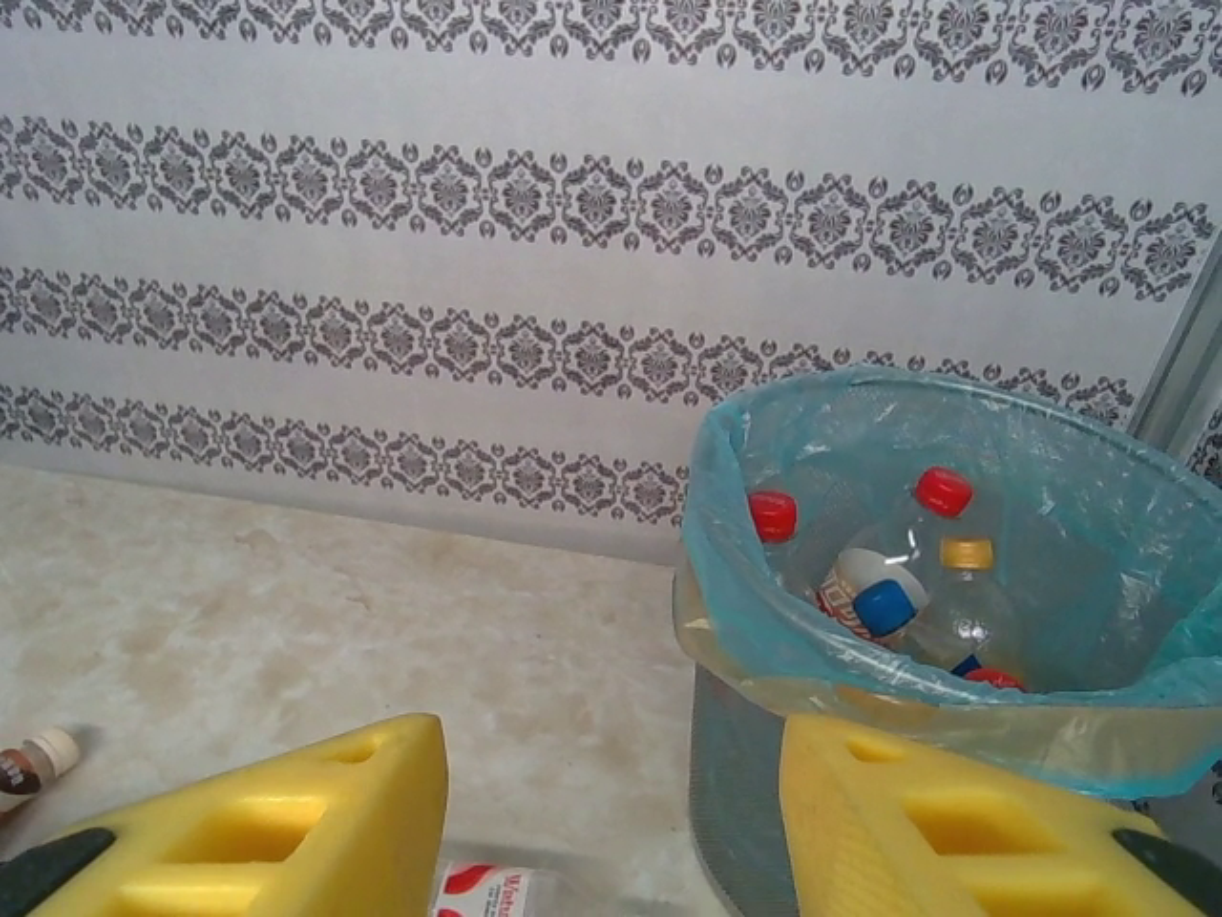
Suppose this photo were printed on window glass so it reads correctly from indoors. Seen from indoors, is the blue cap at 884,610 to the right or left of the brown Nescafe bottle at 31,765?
right
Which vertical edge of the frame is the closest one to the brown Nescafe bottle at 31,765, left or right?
left
